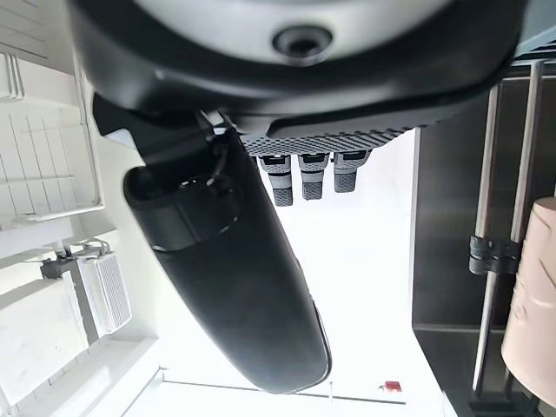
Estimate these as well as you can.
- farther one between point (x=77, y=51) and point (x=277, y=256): point (x=277, y=256)
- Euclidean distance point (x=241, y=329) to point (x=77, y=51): 2.8 inches
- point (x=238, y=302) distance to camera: 2.7 inches
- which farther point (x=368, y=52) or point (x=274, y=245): point (x=274, y=245)
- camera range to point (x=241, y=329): 2.8 inches
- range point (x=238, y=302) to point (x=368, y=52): 2.4 inches
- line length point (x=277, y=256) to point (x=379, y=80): 1.7 inches
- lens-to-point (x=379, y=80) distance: 1.9 inches
